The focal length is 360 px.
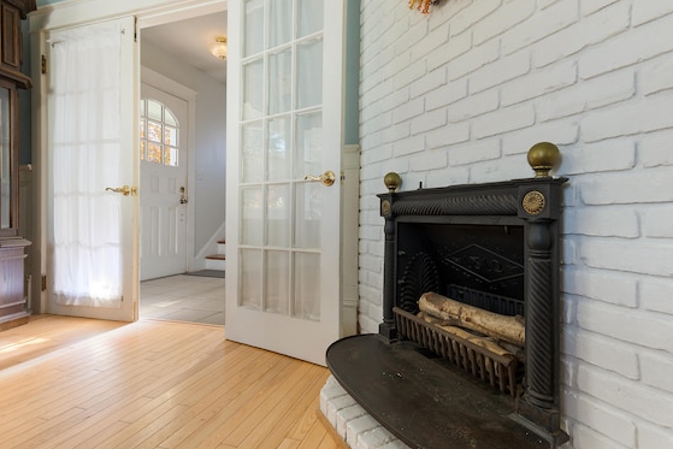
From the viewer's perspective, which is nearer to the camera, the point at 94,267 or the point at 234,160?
the point at 234,160

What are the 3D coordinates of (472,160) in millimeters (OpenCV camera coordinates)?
(430, -201, 1125)

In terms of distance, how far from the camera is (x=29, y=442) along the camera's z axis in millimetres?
1210

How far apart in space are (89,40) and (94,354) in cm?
220

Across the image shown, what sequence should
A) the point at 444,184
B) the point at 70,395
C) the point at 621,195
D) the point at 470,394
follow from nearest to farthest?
the point at 621,195 < the point at 470,394 < the point at 444,184 < the point at 70,395

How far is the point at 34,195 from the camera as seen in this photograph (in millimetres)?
2855

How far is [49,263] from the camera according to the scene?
2.82m

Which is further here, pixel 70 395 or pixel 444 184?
pixel 70 395

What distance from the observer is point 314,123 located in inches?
74.3

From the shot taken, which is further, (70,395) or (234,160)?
(234,160)

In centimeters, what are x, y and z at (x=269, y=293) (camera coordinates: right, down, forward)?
(-37, 38, 204)

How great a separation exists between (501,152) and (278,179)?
4.13 feet

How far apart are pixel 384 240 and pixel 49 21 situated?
308 cm

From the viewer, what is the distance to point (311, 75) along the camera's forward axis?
1.90m

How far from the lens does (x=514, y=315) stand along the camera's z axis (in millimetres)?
1059

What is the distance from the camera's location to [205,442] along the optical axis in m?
1.19

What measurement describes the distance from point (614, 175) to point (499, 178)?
31 cm

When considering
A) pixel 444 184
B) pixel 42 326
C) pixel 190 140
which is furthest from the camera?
pixel 190 140

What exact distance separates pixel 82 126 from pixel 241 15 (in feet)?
5.01

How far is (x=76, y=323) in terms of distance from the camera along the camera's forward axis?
102 inches

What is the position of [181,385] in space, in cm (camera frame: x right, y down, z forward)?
(-66, 69, 160)

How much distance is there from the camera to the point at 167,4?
2.46 m

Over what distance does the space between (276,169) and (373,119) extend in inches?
24.1
